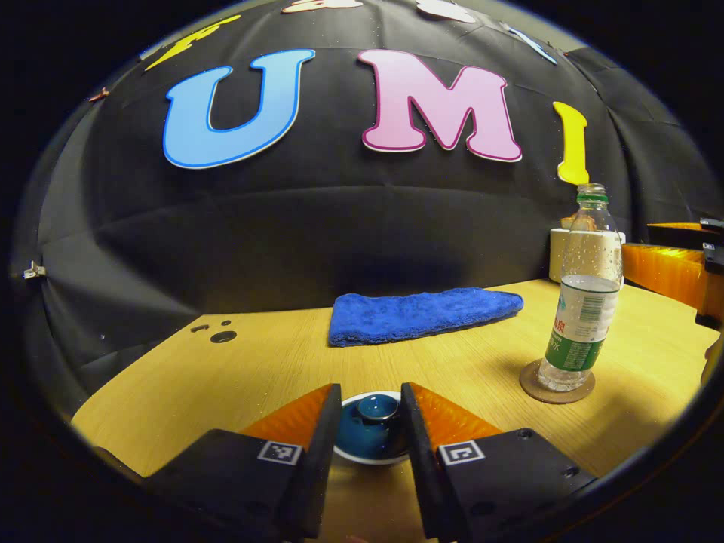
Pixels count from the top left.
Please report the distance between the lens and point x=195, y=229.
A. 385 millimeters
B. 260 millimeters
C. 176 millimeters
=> A
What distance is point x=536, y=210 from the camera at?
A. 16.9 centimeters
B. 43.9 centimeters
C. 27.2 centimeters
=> B
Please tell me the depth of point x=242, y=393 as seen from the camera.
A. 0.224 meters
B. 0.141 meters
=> A
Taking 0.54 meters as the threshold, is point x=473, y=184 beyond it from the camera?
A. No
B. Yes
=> A
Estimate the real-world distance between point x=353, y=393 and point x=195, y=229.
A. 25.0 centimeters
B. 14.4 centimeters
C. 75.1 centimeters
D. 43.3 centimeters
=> D
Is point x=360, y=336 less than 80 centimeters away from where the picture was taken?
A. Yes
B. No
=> A
